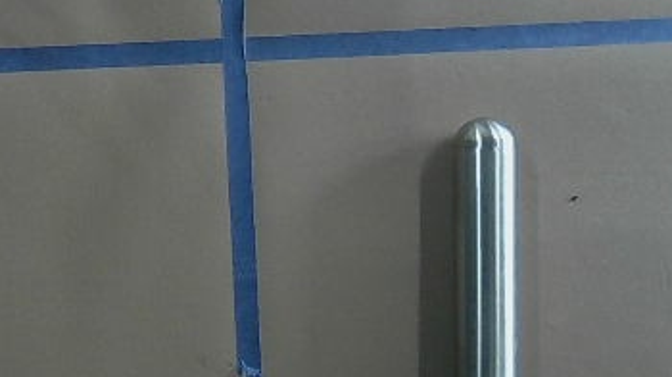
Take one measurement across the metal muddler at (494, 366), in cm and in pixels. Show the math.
Physical size: about 2.3 cm
Edge pixels: (459, 366), (517, 366)
Apparent size = 517 - 459 = 58 px
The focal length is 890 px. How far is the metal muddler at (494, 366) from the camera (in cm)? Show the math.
Depth = focal length * physical size / apparent size = 890 * 2.3 / 58 = 35.3 cm
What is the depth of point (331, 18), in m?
0.36
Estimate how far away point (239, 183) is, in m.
0.36
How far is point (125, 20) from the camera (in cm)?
35.9
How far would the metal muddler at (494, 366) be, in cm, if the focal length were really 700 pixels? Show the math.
Depth = focal length * physical size / apparent size = 700 * 2.3 / 58 = 27.8 cm
